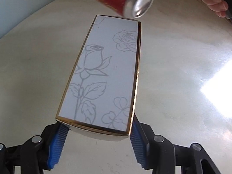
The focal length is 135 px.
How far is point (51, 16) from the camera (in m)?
0.326
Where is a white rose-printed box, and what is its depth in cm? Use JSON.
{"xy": [104, 76], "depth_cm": 9.2}
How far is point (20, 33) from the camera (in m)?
0.297
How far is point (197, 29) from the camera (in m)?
0.260
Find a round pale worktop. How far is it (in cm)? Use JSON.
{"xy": [196, 120], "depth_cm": 17.1}
